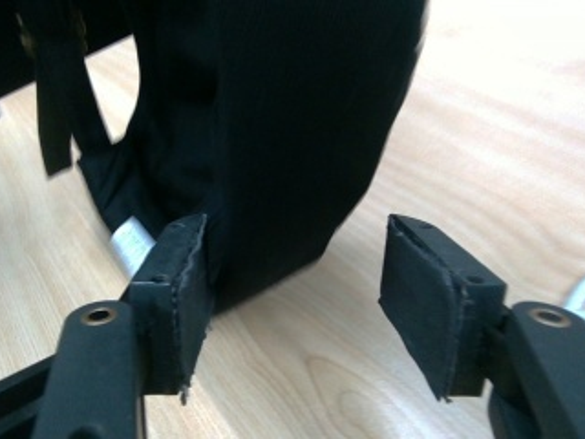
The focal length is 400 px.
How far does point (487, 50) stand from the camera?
31.2cm

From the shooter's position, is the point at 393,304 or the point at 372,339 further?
the point at 372,339

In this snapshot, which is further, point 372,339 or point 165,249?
point 372,339

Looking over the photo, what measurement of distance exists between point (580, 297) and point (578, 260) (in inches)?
0.88

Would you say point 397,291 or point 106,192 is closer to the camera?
point 397,291

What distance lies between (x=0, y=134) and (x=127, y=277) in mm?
233

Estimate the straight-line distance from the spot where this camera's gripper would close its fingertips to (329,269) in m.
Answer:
0.088

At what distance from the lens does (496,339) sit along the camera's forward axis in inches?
2.84

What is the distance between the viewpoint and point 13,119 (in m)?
0.344

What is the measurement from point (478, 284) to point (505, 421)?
0.87 inches

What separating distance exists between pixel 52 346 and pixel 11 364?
0.78 inches

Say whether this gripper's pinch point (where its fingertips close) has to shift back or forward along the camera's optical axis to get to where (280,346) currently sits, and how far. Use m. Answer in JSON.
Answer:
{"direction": "forward", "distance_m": 0.061}

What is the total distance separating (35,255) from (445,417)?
0.230 metres

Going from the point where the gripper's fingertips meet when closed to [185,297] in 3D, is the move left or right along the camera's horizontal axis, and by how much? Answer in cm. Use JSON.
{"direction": "left", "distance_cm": 2.1}

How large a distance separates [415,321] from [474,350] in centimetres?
1.5

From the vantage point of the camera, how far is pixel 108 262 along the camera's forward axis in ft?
0.713

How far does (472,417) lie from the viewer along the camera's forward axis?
14.7 centimetres

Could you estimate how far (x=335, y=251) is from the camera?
20.4cm

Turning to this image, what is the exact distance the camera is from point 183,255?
0.081 m

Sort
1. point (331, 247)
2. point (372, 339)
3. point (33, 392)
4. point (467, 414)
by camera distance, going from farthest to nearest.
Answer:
1. point (331, 247)
2. point (372, 339)
3. point (467, 414)
4. point (33, 392)

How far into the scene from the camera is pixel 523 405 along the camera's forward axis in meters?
0.065

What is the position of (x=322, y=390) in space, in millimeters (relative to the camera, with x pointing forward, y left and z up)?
(159, -12, -68)

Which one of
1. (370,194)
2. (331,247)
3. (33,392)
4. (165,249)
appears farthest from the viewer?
(370,194)

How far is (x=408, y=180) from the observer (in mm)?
230

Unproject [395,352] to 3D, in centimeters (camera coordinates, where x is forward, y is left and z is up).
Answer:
(16.7, -4.2, -5.4)

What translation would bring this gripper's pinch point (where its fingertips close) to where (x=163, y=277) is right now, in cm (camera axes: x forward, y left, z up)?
(-4.1, 2.4, -0.4)

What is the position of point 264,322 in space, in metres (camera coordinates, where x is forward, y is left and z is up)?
(0.182, 0.013, -0.047)
